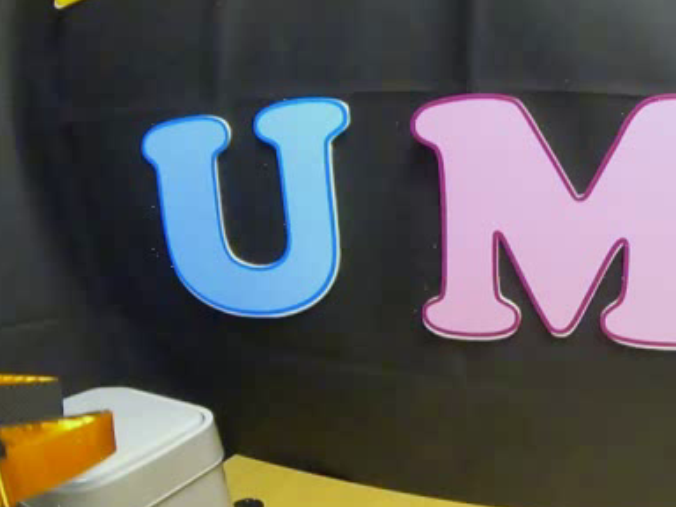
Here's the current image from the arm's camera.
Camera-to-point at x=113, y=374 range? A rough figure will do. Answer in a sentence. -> The point at x=113, y=374 lies at roughly 1.02 metres from the camera.
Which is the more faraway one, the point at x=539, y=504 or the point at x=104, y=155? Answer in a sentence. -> Of the point at x=539, y=504 and the point at x=104, y=155, the more distant from the viewpoint is the point at x=104, y=155.
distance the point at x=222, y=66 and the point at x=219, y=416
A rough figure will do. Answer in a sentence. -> The point at x=222, y=66 and the point at x=219, y=416 are 0.64 metres apart.
